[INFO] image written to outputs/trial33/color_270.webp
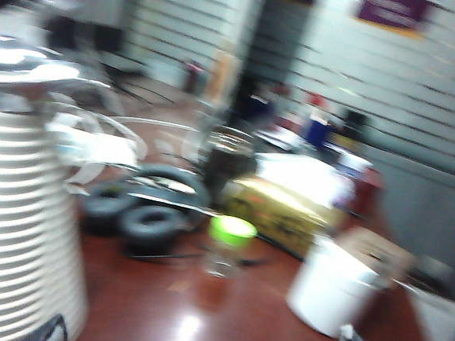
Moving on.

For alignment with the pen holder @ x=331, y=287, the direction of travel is right.
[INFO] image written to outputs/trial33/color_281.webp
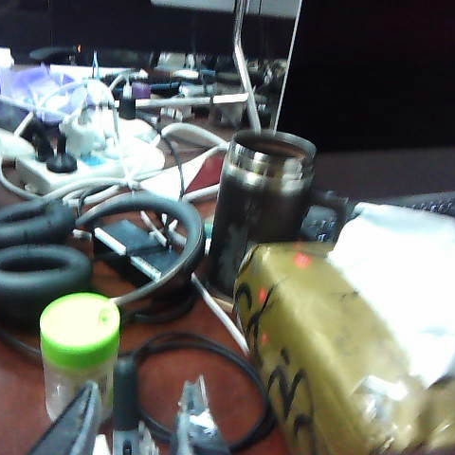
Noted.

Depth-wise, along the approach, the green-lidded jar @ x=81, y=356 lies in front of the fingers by 4.8 inches.
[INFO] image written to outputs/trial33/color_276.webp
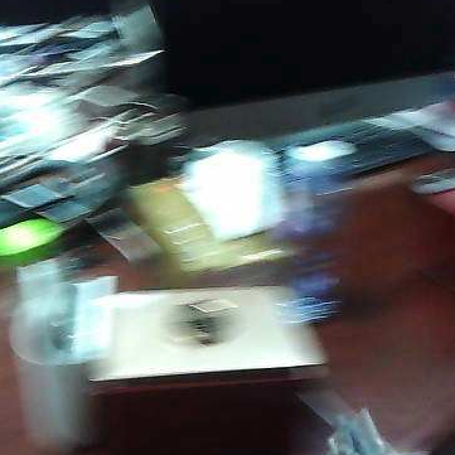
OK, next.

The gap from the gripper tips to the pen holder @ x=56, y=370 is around 13.2 inches.
